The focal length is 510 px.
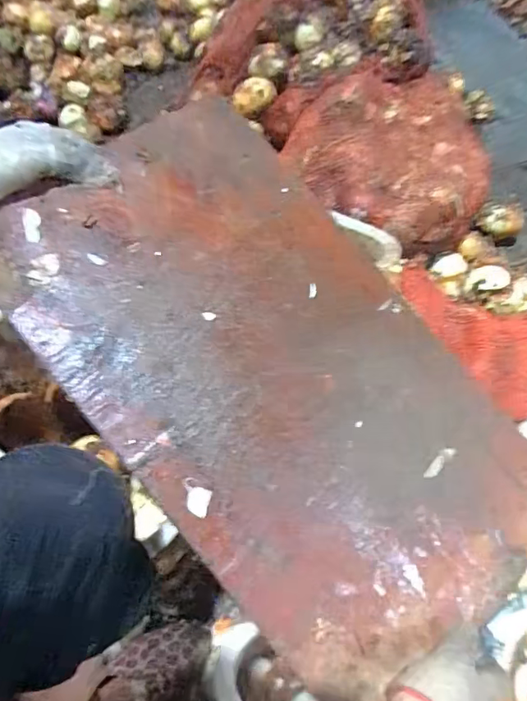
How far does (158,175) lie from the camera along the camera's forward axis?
48.2 centimetres

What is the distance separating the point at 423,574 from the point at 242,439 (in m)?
0.188

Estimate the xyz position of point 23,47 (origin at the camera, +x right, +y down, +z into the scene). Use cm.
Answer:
(-66.3, -83.2, 147.6)

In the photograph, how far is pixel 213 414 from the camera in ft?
1.367

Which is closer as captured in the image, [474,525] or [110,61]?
[474,525]

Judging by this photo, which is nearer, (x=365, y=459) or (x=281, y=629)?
(x=281, y=629)

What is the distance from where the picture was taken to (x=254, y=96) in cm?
113.8

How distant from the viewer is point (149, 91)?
149.5cm

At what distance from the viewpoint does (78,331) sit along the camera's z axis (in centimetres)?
41.7

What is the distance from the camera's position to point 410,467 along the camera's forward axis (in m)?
0.443

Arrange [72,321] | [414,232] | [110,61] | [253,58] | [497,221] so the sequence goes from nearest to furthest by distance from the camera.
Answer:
[72,321] → [414,232] → [497,221] → [253,58] → [110,61]

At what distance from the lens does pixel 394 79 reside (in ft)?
3.525

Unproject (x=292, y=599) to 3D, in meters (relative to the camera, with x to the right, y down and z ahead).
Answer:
(0.023, 0.195, 0.381)

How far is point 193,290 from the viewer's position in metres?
0.451

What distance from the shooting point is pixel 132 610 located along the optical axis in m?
0.393

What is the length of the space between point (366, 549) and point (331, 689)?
10.7 centimetres

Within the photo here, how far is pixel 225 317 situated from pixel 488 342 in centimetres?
46.4

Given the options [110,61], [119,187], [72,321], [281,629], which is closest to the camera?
[281,629]

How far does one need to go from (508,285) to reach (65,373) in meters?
0.683

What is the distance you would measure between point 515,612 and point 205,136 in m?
0.515

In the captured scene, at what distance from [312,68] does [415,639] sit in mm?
1081

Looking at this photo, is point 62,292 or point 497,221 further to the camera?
point 497,221

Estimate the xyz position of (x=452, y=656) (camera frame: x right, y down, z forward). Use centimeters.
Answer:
(13.5, 21.9, 34.5)
